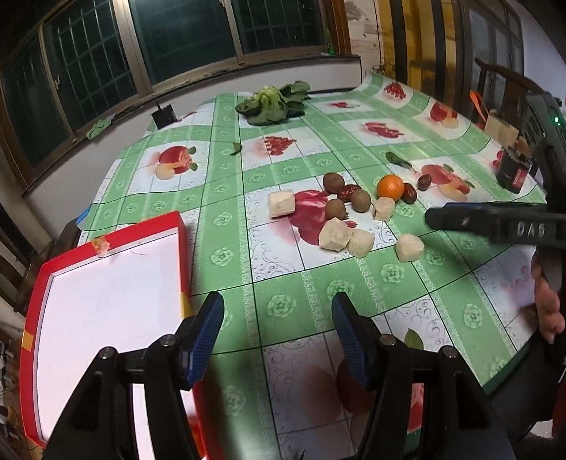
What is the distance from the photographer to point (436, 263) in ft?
0.558

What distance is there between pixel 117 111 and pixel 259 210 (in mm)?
1487

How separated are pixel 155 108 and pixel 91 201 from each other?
0.823m

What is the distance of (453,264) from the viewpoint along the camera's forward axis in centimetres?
16.5

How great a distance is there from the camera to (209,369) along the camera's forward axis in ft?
0.450

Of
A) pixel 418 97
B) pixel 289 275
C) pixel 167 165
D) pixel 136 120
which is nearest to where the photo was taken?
pixel 289 275

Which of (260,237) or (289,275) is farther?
(260,237)

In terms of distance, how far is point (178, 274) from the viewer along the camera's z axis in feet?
0.656

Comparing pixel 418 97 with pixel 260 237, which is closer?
pixel 260 237

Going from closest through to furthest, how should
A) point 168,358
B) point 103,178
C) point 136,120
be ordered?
point 168,358 → point 136,120 → point 103,178

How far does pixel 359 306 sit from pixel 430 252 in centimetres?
9.2

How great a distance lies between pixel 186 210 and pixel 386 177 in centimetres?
25.1

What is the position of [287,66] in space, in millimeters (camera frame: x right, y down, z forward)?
(30, -984, 1100)

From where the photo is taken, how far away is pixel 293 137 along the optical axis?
1.261 ft

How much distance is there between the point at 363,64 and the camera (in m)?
1.153

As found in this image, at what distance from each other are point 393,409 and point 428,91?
164.0 centimetres

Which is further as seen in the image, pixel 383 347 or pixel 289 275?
pixel 289 275

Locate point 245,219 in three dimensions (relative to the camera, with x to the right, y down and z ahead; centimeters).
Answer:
(-4.1, -1.1, 24.8)

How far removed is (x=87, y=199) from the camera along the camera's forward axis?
1158mm

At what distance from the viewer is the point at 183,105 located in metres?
1.090

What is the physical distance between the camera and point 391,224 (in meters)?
0.211

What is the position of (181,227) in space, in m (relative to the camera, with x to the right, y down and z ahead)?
(-0.107, -0.003, 0.222)

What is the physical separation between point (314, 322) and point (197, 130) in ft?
1.392
